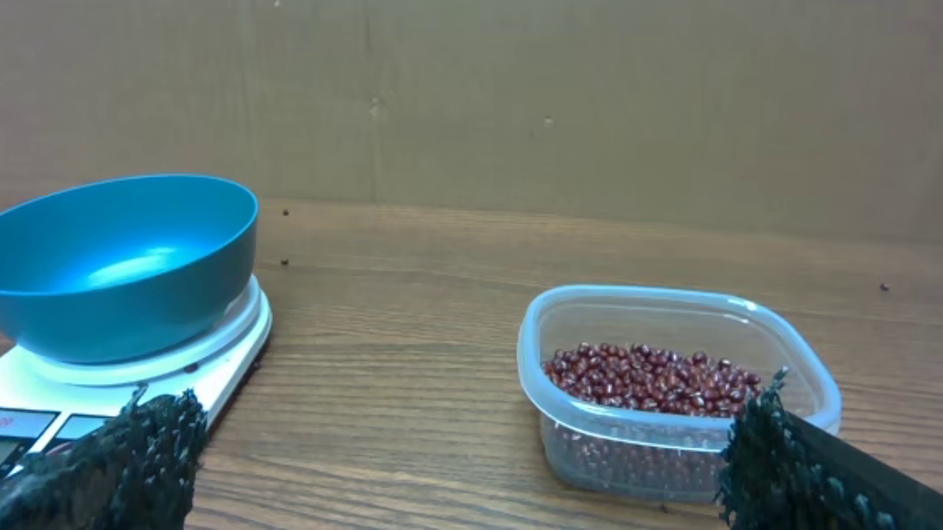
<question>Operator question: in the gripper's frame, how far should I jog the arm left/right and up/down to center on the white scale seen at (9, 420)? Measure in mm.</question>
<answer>left by 259 mm; down by 152 mm</answer>
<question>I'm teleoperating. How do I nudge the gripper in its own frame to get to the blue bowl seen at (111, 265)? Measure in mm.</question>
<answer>left by 271 mm; down by 121 mm; forward by 279 mm</answer>
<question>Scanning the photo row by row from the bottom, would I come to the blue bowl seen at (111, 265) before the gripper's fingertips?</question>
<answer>no</answer>
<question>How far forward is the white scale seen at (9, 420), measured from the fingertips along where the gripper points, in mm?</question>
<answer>~154 mm</answer>
